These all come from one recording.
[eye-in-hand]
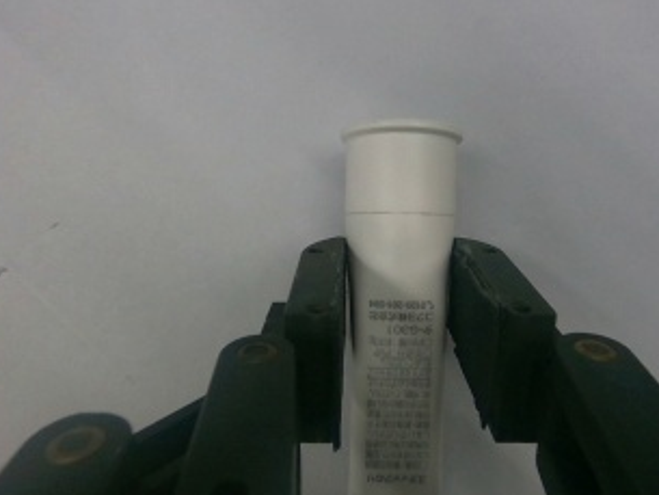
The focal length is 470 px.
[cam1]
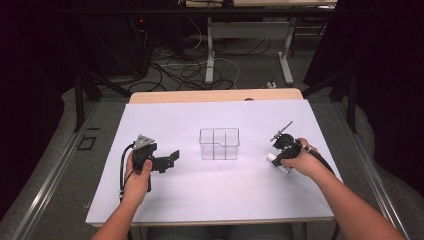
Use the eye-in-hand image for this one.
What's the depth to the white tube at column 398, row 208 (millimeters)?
80
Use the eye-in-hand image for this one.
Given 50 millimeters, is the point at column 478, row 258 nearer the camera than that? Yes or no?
no
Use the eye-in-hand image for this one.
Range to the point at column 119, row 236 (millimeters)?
123
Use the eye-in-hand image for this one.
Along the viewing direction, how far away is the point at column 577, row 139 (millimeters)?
113
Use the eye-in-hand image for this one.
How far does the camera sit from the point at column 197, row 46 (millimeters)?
122
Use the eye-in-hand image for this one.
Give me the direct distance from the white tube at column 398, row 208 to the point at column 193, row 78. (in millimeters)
73
